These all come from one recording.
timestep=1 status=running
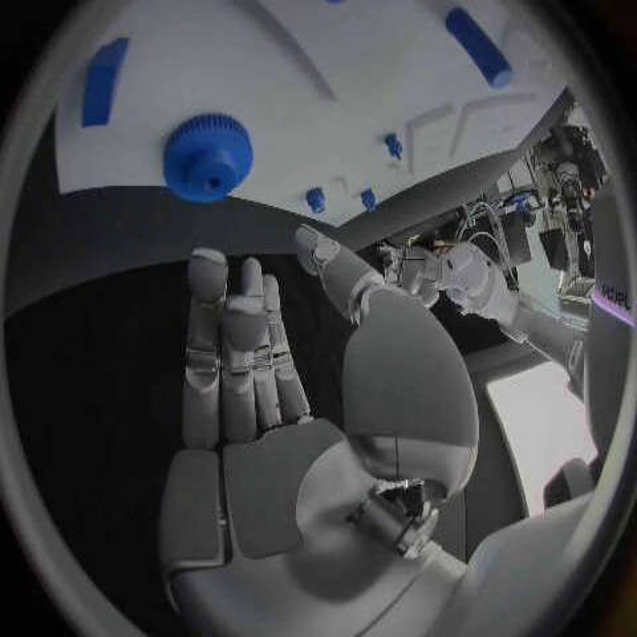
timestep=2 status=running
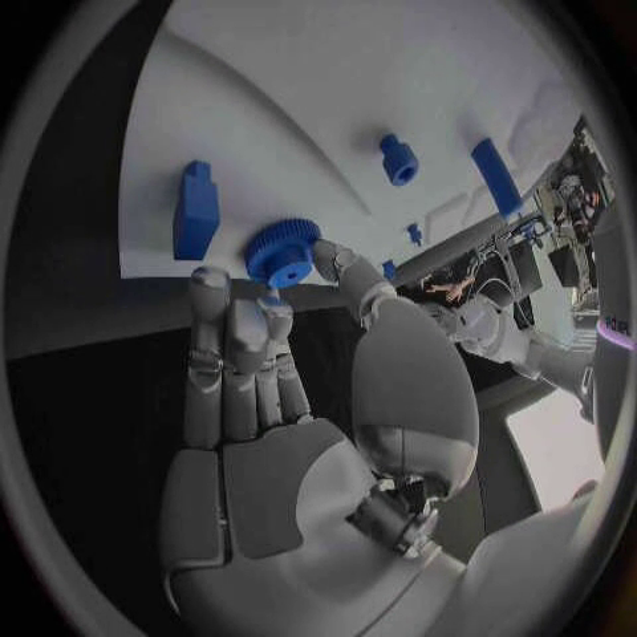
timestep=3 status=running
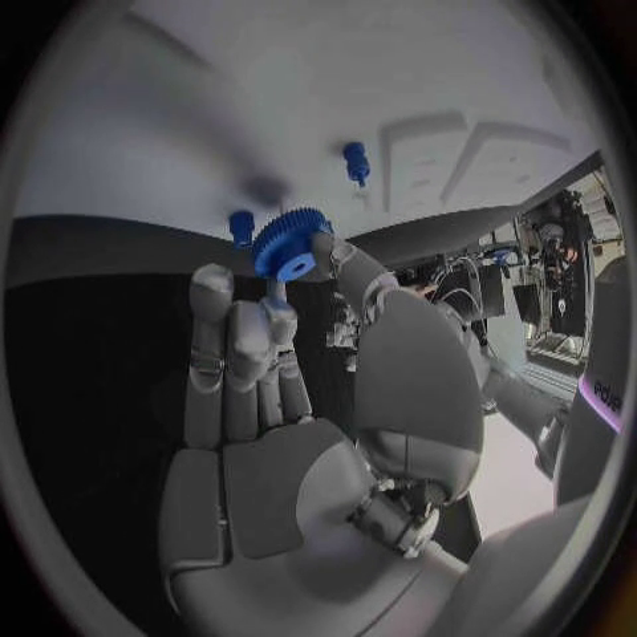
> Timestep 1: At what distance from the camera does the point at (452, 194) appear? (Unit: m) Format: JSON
{"result_m": 0.353}
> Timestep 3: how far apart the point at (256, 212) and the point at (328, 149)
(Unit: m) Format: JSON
{"result_m": 0.079}
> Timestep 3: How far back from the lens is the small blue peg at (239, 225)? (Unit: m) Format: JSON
{"result_m": 0.131}
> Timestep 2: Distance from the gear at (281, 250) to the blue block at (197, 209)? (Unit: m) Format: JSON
{"result_m": 0.070}
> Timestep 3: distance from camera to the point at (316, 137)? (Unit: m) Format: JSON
{"result_m": 0.081}
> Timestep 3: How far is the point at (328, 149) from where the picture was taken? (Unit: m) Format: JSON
{"result_m": 0.090}
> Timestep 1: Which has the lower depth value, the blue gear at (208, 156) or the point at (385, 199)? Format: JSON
{"result": "blue gear at (208, 156)"}
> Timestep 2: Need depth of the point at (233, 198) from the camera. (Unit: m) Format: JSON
{"result_m": 0.075}
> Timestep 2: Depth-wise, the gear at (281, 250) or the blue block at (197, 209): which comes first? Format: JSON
{"result": "blue block"}
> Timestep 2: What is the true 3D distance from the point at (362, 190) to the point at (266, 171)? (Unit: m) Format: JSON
{"result_m": 0.050}
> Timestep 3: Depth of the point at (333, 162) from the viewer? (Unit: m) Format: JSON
{"result_m": 0.103}
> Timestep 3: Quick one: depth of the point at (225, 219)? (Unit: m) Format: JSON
{"result_m": 0.136}
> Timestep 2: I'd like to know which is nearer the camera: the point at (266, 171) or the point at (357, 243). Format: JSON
{"result": "point at (266, 171)"}
